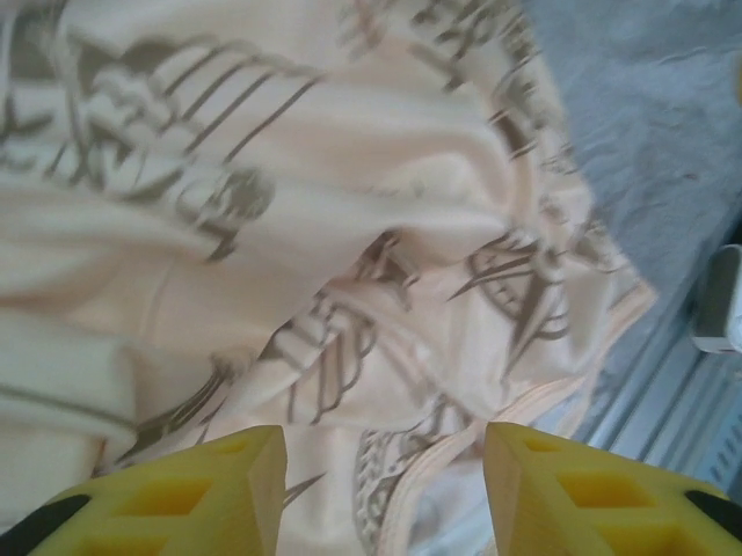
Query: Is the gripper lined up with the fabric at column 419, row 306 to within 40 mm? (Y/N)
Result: Y
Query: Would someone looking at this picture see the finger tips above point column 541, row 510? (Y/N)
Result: Y
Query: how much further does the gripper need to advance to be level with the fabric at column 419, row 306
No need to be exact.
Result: Approx. 75 mm
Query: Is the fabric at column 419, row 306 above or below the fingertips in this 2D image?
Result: Above
